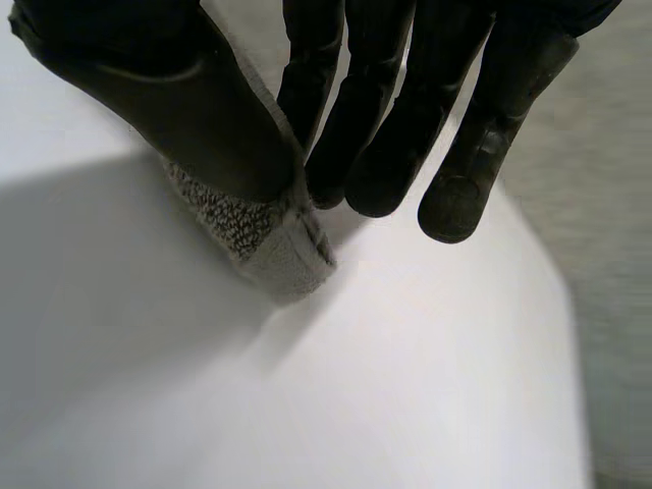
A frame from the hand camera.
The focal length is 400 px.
How far does the point at (x=581, y=167) lie from the point of view of this shot? [mm] Number only.
Answer: 549
For this image, is the point at (x=643, y=242) less than 840 mm away from the camera?
Answer: yes
How much distance separates the camera from the point at (x=611, y=138)? [mm] Number only.
Answer: 524
For the log: distance between the point at (x=581, y=167) and the point at (x=636, y=207)? [mm] Number only.
Answer: 87
Is the point at (x=613, y=186) less than 1000 mm from the camera?
Answer: yes
At what distance from the camera does the point at (x=636, y=207) appear? [mm] Number only.
Answer: 535
